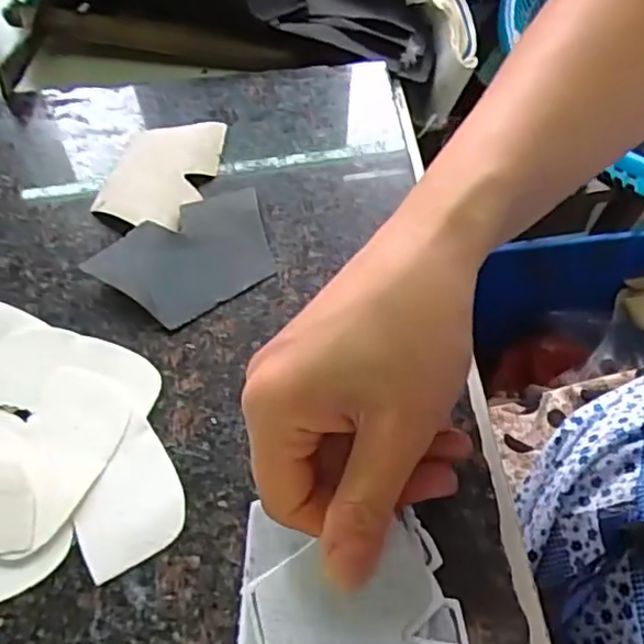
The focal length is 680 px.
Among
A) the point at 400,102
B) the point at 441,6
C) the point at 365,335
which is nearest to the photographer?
the point at 365,335

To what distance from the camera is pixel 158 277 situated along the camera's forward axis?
0.34 meters

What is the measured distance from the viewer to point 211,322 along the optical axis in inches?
13.43

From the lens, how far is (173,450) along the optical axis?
0.993ft

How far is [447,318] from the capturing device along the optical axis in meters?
0.24

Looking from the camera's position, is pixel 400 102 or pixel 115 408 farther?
pixel 400 102

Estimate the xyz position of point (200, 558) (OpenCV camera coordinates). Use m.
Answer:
(-0.049, 0.095, 0.276)

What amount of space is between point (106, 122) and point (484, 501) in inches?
12.43

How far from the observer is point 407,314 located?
0.24 meters

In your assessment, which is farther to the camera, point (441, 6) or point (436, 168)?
point (441, 6)

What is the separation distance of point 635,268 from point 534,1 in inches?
15.17

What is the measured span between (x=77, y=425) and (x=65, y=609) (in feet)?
0.25

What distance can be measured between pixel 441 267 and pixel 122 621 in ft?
0.59

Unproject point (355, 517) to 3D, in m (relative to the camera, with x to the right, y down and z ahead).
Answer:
(0.012, 0.068, 0.239)

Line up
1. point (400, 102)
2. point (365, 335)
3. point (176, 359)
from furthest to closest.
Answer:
point (400, 102), point (176, 359), point (365, 335)

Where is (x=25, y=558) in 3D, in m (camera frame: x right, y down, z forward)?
(-0.119, 0.095, 0.275)

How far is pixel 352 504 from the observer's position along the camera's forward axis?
0.24 meters

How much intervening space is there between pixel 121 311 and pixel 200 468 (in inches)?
3.80

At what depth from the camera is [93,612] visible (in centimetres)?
26.5

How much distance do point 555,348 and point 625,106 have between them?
588 mm

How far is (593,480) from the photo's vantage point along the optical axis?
373 millimetres

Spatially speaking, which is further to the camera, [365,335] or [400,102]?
[400,102]

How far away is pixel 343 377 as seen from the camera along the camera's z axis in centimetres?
23.4
